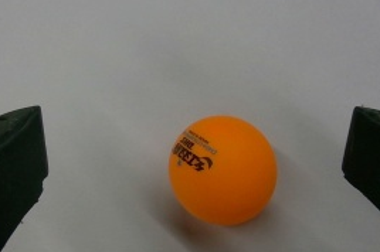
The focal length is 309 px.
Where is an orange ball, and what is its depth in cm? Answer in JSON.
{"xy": [223, 168], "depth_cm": 9.8}
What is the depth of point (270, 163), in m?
0.104
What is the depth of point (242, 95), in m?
0.153
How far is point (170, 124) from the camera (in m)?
0.147
